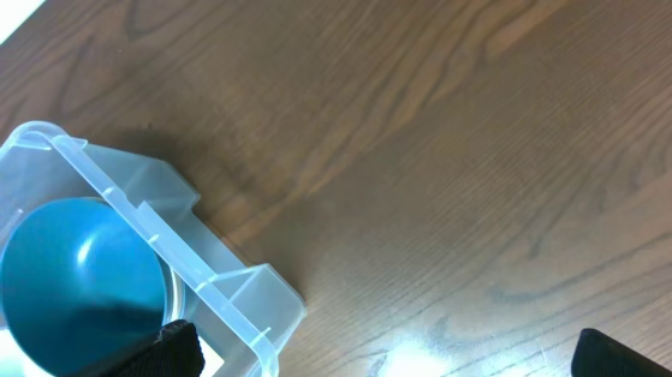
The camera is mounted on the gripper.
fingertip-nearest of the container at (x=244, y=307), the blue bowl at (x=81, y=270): container
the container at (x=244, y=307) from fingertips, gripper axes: left 113 mm, down 131 mm, forward 185 mm
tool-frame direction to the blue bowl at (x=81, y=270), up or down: down
